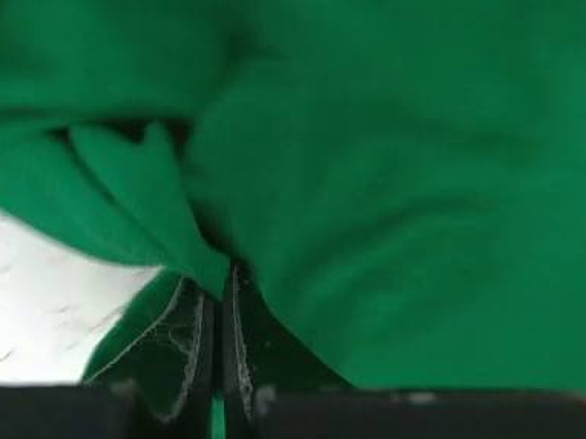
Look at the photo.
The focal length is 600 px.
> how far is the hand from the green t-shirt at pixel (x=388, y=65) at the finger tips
3.7 inches
